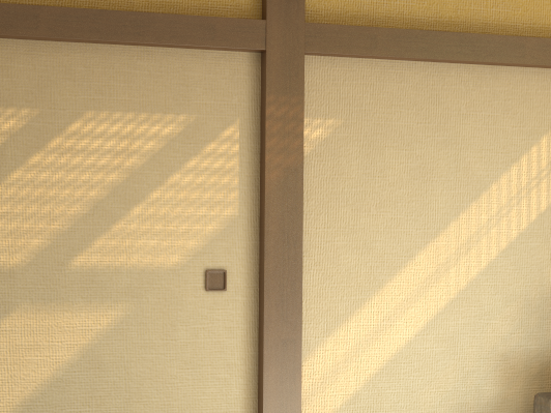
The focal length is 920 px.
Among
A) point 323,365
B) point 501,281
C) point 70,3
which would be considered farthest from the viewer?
point 501,281

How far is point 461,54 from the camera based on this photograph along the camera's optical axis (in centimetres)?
461

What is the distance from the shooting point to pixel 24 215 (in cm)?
402

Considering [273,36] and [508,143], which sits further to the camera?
[508,143]

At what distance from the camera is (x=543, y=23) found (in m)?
4.84

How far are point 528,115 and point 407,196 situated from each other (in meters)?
0.79

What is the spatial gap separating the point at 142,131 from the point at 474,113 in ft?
5.55

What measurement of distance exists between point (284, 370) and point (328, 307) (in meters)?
0.38

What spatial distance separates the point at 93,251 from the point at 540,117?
237 cm

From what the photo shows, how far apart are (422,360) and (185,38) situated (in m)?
1.94

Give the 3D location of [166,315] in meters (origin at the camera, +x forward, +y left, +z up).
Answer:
(4.21, 0.50, -0.50)

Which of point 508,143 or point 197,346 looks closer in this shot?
point 197,346

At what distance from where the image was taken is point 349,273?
4.49 m

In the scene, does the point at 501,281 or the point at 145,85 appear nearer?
the point at 145,85

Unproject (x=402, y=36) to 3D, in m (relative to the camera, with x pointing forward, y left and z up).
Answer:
(4.52, -0.61, 0.82)

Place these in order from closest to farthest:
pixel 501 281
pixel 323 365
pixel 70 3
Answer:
pixel 70 3
pixel 323 365
pixel 501 281

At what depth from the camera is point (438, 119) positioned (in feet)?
15.3

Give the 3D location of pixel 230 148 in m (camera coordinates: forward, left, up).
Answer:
(4.32, 0.21, 0.27)

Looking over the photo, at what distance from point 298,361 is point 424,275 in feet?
2.58

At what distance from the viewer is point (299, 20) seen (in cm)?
435

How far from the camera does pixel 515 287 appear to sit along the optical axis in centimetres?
476

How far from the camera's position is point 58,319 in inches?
160

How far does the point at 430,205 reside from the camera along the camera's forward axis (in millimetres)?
4626
